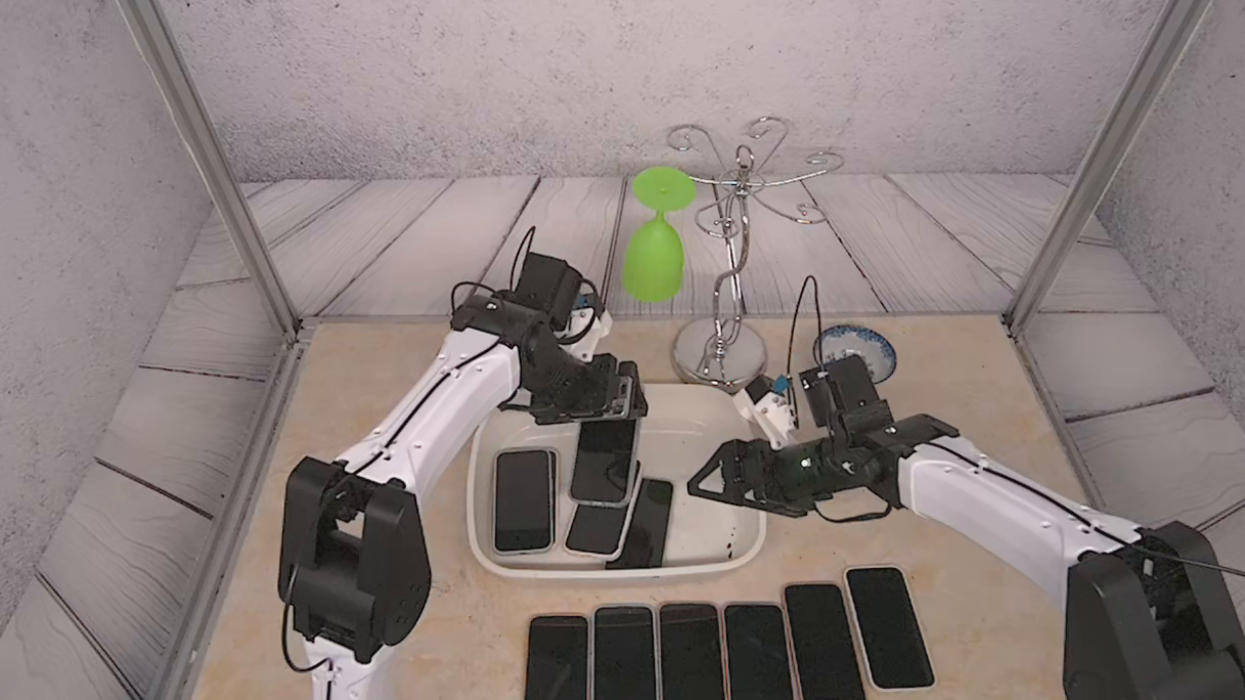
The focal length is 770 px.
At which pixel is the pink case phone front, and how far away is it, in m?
(755, 694), 0.849 m
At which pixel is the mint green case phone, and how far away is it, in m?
(527, 494), 0.983 m
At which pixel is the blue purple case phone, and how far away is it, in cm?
(892, 632), 90.1 cm
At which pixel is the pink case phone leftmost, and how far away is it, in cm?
(638, 548), 95.9 cm
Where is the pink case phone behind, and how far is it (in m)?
(688, 641), 0.887 m
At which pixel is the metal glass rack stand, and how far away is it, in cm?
(725, 352), 117.4 cm
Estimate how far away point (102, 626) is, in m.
0.823
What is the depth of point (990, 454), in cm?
106.8
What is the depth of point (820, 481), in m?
0.765
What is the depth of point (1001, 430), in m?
1.101
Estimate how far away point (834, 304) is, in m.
1.262
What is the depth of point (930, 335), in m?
1.224
